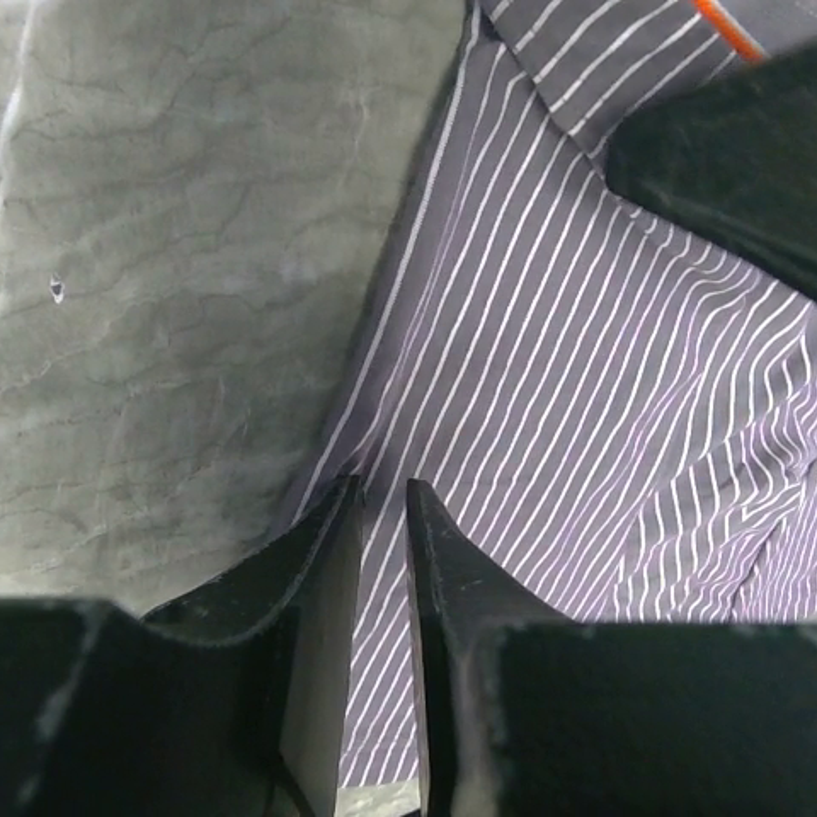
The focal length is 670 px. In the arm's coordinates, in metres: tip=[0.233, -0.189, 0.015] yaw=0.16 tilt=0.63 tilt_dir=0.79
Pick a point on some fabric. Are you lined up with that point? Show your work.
Fabric: at (659, 434)
Going straight down, the gripper lands at: (373, 480)
Error right in the image ≈ 0.091 m
Error up in the image ≈ -0.013 m (measured parallel to the ground, though from here the point appears above the landing spot)
Image right, in the arm's axes = (cos(yaw), sin(yaw)) = (cos(0.16), sin(0.16)) = (0.987, 0.159)
Image up, in the arm's axes = (-sin(yaw), cos(yaw)) = (-0.159, 0.987)
Move = error right * image right + error up * image up = 0.091 * (0.987, 0.159) + (-0.013) * (-0.159, 0.987) = (0.092, 0.002) m
Goal = tip + move = (0.233, -0.189) + (0.092, 0.002) = (0.325, -0.187) m
Length of the move = sqrt(0.092^2 + 0.002^2) = 0.092 m
Lined up (within 0.02 m)? 0.092 >= 0.02, so no
